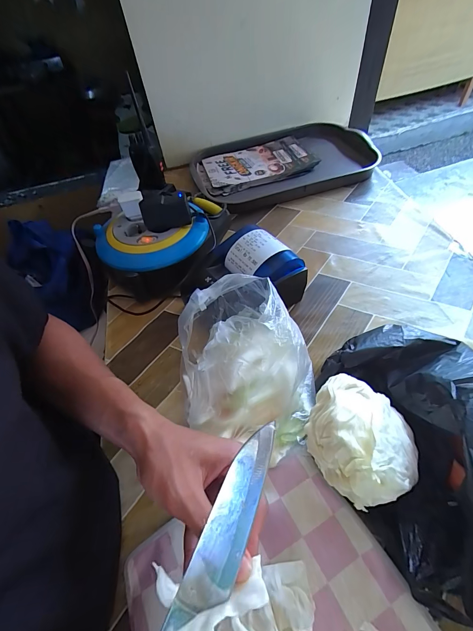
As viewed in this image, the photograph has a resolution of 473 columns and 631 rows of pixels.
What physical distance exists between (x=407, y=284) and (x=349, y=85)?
0.656m

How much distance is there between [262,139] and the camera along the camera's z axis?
768 mm

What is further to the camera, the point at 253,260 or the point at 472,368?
the point at 253,260

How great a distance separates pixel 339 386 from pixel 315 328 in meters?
0.148

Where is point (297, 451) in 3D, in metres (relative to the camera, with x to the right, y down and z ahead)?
(0.064, 0.142, 0.314)

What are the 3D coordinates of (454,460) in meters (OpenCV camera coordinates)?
(0.214, 0.143, 0.295)

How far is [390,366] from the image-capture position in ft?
1.171

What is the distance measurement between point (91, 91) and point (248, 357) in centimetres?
264.1

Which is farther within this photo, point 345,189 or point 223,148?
point 223,148

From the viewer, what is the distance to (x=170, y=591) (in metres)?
0.178

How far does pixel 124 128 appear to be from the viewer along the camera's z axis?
2213 millimetres

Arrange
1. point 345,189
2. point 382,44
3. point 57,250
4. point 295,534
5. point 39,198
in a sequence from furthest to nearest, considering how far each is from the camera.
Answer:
point 382,44
point 39,198
point 345,189
point 57,250
point 295,534

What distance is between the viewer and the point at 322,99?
812mm

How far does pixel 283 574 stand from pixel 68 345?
30.0 cm

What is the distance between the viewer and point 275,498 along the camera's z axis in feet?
0.965

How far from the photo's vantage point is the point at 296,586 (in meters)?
0.251

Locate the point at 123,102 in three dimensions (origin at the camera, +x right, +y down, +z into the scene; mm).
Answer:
(-813, -1525, 2170)

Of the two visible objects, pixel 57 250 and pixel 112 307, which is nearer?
pixel 112 307

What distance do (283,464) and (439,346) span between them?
0.217 meters

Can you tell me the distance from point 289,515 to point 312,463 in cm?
5.2

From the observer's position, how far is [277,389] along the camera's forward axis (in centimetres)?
33.3

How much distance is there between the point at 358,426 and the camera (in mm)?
267

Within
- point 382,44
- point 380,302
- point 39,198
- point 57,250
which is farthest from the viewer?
point 382,44
